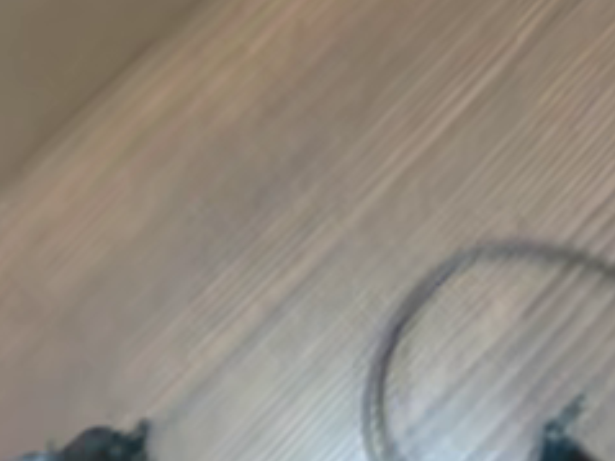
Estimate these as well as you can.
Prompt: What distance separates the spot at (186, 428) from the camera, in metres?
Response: Approx. 0.400 metres

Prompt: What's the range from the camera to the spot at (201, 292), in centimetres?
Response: Approx. 42.3 centimetres

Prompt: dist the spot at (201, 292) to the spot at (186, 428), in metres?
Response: Approx. 0.066 metres

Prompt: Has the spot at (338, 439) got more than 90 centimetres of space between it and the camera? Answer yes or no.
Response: No

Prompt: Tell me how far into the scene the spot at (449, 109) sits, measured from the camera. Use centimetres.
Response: Approx. 42.1 centimetres

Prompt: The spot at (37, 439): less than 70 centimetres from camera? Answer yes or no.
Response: Yes

